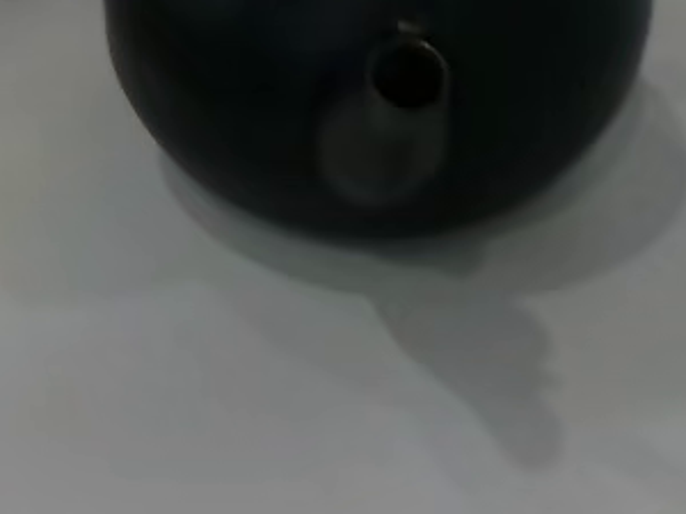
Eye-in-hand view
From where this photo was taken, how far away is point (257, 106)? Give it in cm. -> 28.6cm
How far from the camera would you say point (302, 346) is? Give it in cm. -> 29.8cm
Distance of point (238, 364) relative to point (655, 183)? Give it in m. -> 0.117m
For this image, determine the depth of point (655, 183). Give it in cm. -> 34.2cm
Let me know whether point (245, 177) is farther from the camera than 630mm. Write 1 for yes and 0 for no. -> 0
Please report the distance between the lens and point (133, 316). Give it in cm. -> 30.4cm
